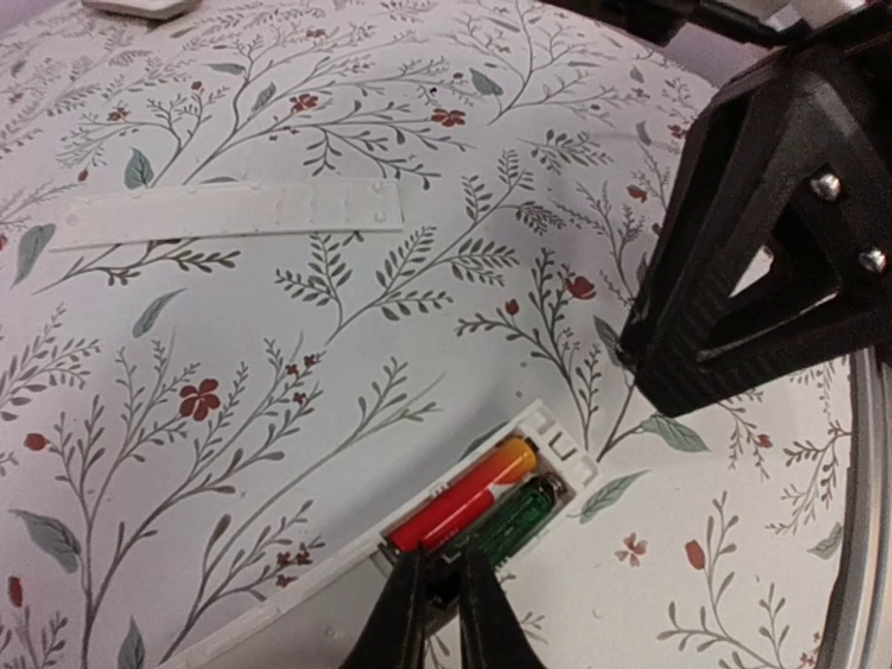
Query: aim check on the white strip at (324, 205), tolerance 3 cm
Options: Yes | No
Result: No
Query: How much should the hand move in the plane perpendicular to the gripper's axis to point right at the red battery?
Result: right by 0.5 cm / up by 0.2 cm
